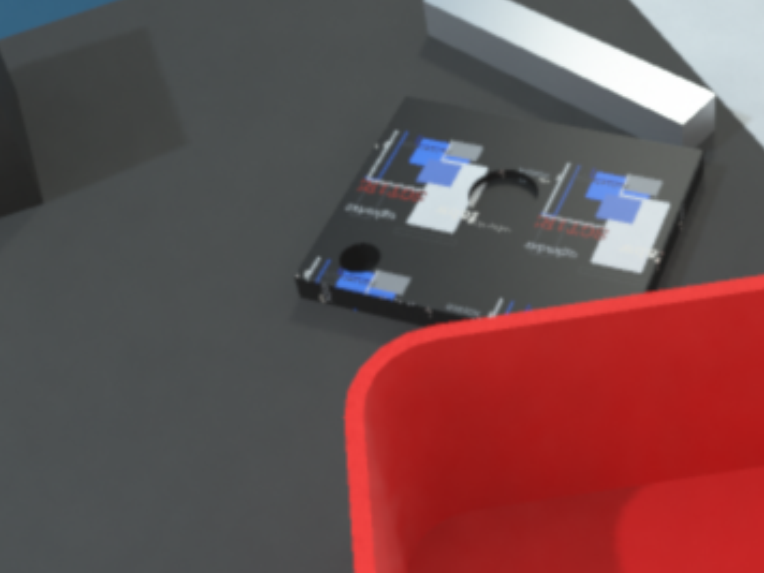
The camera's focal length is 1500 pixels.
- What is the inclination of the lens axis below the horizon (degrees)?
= 47
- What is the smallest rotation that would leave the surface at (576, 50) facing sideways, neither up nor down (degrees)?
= 90
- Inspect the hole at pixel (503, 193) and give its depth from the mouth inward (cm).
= 0.4
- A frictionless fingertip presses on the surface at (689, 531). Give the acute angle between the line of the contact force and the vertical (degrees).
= 0
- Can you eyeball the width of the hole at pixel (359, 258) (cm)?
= 1.2
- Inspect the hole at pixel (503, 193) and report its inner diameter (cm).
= 2.1
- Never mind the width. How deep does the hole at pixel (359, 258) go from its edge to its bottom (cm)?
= 0.9
